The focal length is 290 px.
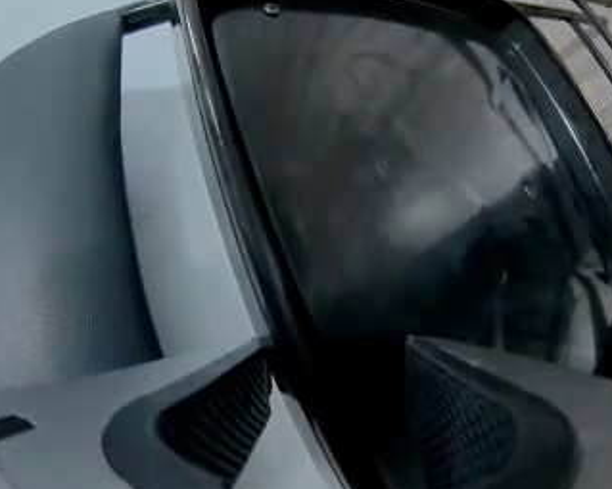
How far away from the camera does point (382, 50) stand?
0.547 feet

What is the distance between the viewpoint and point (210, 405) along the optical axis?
0.08 meters

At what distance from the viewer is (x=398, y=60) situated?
171 mm

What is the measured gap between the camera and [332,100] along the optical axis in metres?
0.15

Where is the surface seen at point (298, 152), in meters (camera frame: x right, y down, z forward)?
(-0.004, -0.046, 0.141)

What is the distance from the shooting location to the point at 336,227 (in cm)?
14.5

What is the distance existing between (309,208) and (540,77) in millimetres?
327

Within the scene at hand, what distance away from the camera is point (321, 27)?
14.9cm

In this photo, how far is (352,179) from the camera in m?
0.15

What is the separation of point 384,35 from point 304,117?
0.348 feet

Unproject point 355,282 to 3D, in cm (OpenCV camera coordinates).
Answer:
(2.5, 2.0, 14.6)

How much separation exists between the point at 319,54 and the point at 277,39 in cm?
2.6

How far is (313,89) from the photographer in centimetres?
14.4
